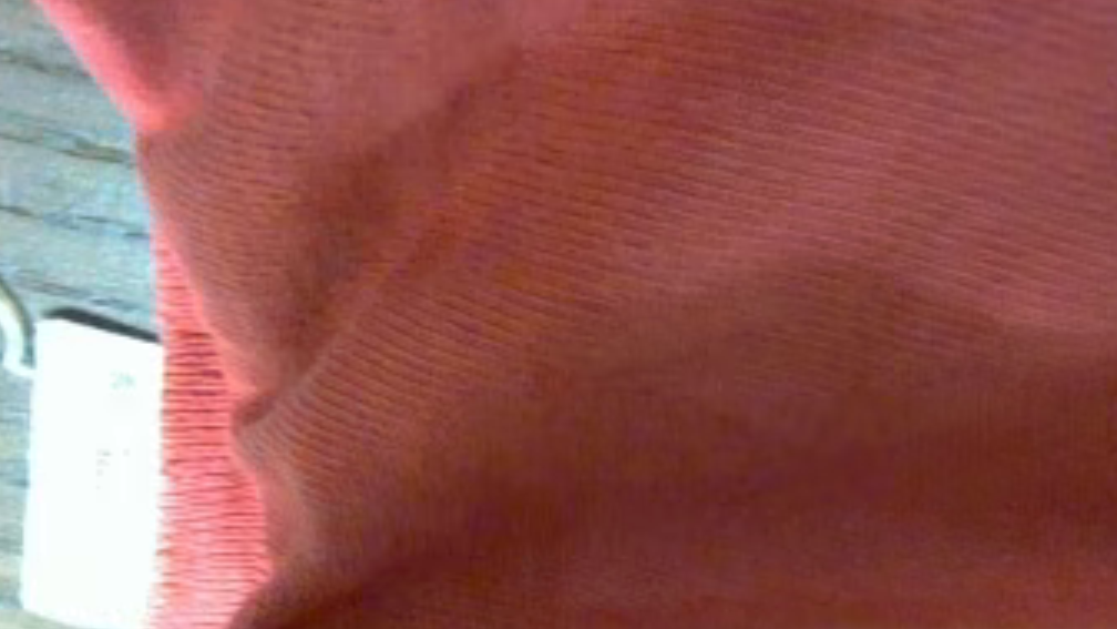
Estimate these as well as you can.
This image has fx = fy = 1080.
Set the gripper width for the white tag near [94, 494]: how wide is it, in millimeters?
Edge to edge, the white tag near [94, 494] spans 11 millimeters.

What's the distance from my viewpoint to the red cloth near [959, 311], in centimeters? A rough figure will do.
The range from the camera to the red cloth near [959, 311] is 8 centimeters.

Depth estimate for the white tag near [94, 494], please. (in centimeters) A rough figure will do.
The depth of the white tag near [94, 494] is 9 centimeters.

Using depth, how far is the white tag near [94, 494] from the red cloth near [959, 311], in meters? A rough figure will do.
The vector from the white tag near [94, 494] to the red cloth near [959, 311] has a length of 0.07 meters.

